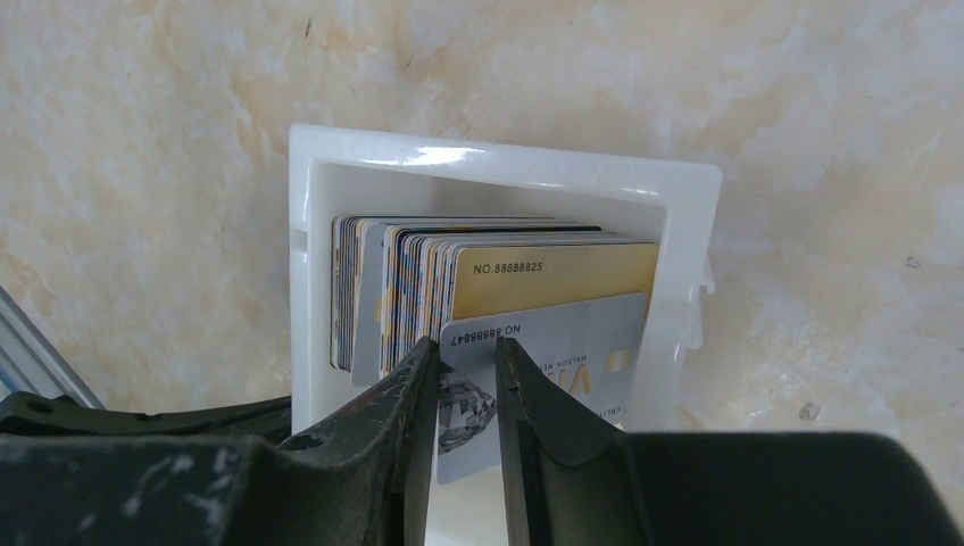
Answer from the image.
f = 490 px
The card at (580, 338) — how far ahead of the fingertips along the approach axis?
0.8 cm.

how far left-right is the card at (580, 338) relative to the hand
Right: 3.6 cm.

